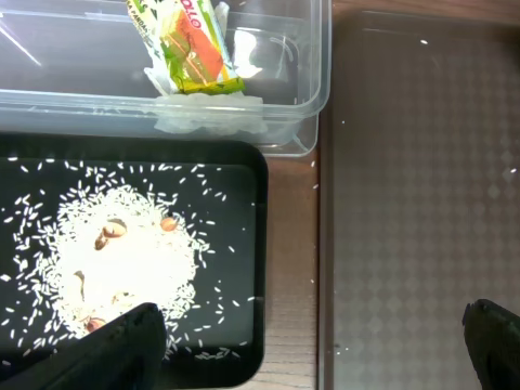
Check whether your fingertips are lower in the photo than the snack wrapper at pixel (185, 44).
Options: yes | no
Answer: yes
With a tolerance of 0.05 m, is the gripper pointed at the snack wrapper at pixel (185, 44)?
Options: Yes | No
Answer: No
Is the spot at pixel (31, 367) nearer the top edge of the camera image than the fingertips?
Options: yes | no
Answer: no
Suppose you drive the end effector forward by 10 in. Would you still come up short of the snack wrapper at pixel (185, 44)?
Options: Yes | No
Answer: No
